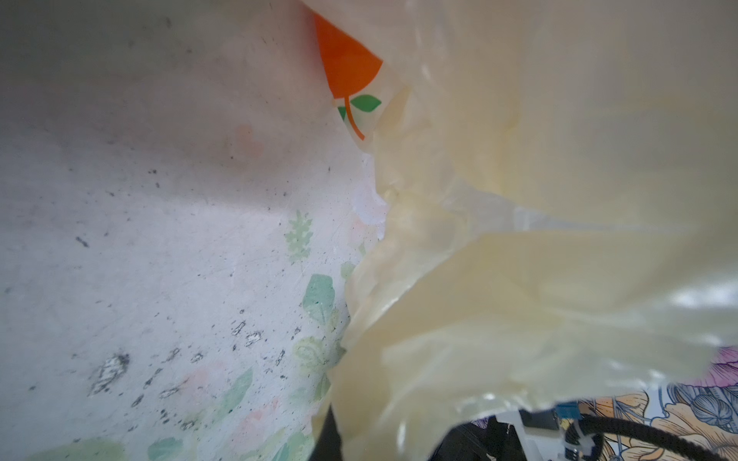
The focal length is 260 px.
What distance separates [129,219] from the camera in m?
0.11

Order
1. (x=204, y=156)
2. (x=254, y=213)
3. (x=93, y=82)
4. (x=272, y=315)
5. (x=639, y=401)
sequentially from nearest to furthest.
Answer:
1. (x=93, y=82)
2. (x=204, y=156)
3. (x=254, y=213)
4. (x=272, y=315)
5. (x=639, y=401)

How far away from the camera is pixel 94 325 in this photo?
109mm

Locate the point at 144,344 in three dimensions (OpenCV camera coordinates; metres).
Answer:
(-0.105, 0.056, 0.126)

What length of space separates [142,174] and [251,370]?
0.459 ft

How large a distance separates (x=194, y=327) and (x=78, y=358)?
4.3 cm

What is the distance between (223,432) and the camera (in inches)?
7.18

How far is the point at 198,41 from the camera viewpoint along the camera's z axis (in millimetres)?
104

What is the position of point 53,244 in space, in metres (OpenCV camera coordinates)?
(-0.110, 0.008, 0.093)

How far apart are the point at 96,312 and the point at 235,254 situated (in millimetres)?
58

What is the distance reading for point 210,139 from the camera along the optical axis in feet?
0.39

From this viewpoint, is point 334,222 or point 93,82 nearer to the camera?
point 93,82

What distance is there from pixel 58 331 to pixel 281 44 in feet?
0.49

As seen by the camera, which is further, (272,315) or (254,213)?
(272,315)

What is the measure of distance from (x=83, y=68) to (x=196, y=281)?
0.299ft

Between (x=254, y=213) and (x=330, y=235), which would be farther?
(x=330, y=235)

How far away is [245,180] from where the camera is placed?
0.14m

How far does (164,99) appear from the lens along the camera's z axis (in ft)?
0.34

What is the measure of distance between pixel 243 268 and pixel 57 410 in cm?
8.9

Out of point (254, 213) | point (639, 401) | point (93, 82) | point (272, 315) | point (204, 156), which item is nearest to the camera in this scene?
point (93, 82)

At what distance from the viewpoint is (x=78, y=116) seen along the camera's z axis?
0.09 meters

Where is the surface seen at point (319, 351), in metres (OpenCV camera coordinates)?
(-0.037, 0.109, 0.235)

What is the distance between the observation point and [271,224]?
0.16 metres
